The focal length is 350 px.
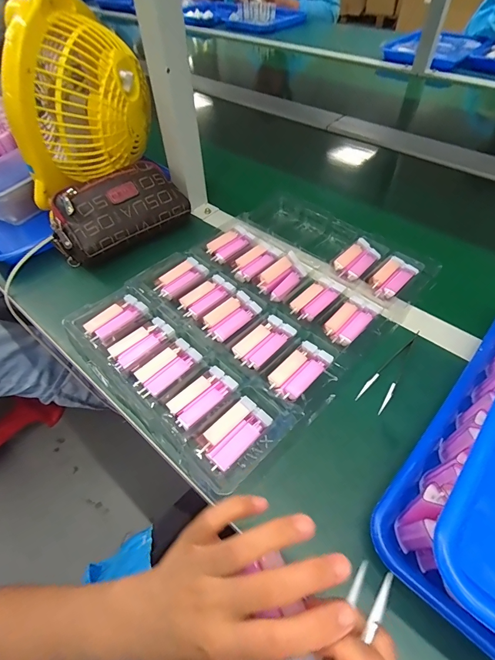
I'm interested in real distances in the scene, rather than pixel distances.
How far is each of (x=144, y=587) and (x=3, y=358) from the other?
753 mm

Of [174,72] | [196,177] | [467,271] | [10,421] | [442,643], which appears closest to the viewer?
[442,643]

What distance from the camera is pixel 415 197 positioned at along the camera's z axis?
4.510ft

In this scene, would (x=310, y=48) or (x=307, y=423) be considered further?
(x=310, y=48)

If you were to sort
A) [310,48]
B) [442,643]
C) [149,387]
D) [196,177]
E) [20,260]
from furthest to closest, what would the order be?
[310,48], [196,177], [20,260], [149,387], [442,643]

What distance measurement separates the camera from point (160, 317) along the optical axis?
17.04 inches

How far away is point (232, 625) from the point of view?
19.7 centimetres

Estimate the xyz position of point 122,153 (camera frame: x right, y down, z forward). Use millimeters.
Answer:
(-185, -261, 522)

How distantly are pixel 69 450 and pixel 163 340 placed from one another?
94.6 centimetres

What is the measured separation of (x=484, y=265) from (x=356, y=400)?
0.583m

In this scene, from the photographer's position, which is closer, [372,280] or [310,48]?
[372,280]

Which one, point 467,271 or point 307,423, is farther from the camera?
point 467,271

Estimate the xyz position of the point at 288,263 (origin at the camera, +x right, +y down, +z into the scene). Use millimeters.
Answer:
(57, -91, 482)

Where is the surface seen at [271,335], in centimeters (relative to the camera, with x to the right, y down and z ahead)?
(2.8, 0.6, 41.5)

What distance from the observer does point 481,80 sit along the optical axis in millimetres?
1072

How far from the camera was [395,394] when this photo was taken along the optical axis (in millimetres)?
372

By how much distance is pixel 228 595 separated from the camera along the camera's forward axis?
7.99 inches

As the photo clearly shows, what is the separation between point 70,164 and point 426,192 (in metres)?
1.286

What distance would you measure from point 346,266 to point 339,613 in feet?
1.280

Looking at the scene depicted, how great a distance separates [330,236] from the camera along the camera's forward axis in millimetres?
553

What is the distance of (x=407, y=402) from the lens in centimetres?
36.6

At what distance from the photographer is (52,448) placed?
1145mm

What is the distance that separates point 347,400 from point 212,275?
0.777 feet
